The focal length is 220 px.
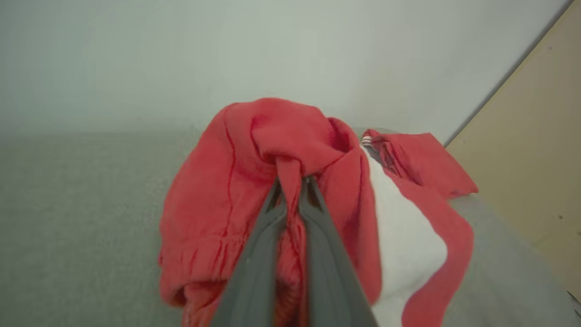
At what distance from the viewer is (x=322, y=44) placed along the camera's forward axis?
18.30 inches

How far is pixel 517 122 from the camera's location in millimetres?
947

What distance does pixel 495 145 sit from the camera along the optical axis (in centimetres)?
102.8

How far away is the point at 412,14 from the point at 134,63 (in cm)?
60.5

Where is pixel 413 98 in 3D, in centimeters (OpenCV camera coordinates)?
(42.4, -26.0, 75.3)

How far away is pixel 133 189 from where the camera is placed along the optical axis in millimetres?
186

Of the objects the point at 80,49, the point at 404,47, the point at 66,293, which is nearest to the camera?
the point at 66,293

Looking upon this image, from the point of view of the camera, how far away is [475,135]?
1.102m

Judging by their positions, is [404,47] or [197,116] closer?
[197,116]

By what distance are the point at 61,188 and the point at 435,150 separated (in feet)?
1.741

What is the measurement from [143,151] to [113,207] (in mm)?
74

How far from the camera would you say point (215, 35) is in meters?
0.366

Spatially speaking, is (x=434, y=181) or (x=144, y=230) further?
(x=434, y=181)

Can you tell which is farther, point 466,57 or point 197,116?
point 466,57

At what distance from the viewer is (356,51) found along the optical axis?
1.694ft

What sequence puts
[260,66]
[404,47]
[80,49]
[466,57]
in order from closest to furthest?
[80,49] < [260,66] < [404,47] < [466,57]

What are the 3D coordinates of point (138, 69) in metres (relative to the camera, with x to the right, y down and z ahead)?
(-0.248, -0.169, 0.348)

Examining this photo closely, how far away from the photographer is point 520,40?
2.604ft

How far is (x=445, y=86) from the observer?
31.36 inches

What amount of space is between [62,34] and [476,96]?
4.418 feet

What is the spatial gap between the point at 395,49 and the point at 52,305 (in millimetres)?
728

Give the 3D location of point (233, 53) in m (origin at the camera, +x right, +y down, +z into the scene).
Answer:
(-0.105, -0.219, 0.399)

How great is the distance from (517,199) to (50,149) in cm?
147.3
